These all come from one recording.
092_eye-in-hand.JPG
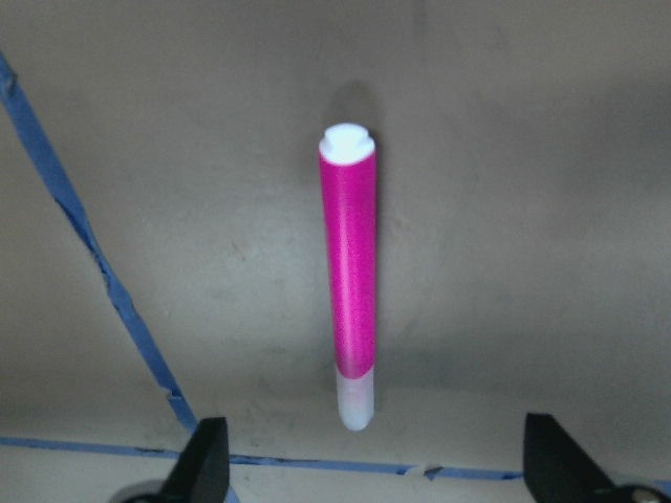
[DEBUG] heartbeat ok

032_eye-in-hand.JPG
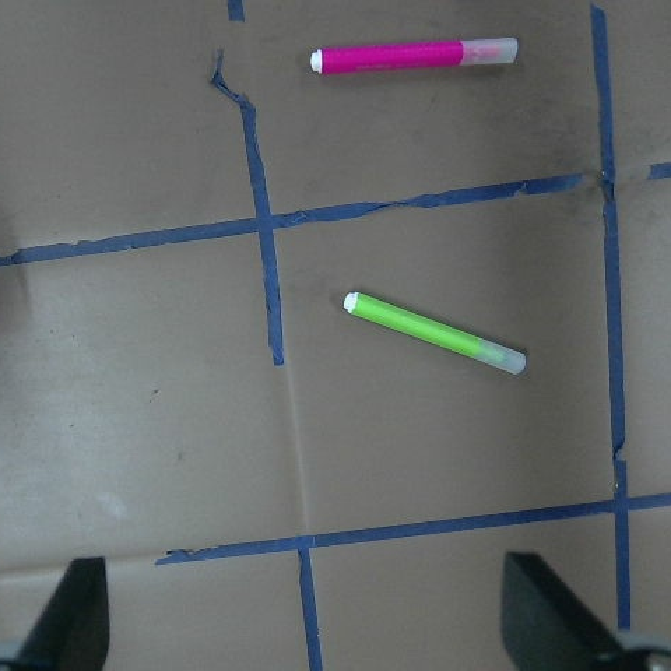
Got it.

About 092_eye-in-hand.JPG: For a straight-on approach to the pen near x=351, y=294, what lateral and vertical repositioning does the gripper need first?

Left 0.3 inches, up 1.8 inches.

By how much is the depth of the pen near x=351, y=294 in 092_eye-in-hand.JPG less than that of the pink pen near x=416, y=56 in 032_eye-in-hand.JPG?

10.4 inches.

